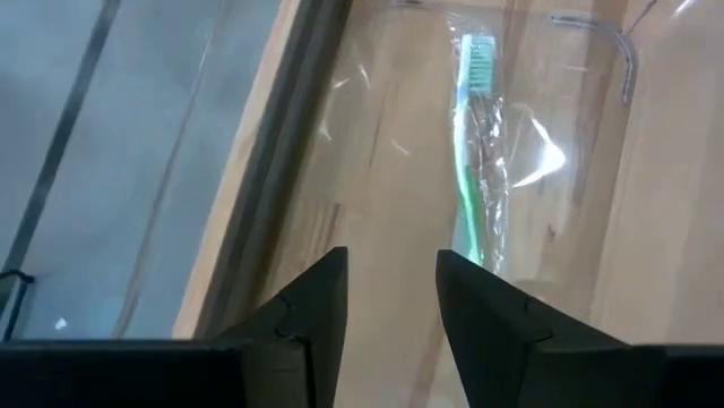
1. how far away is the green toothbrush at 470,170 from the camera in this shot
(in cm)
18.4 cm.
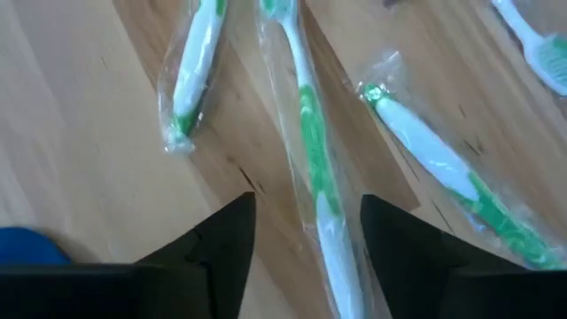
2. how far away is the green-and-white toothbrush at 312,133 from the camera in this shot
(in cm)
13.4 cm.
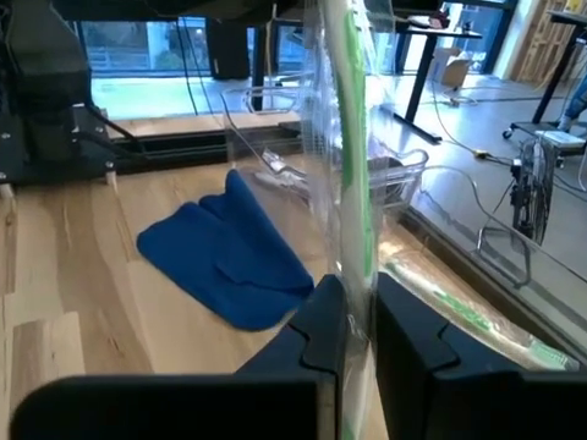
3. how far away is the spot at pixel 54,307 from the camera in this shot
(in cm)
34.3 cm.
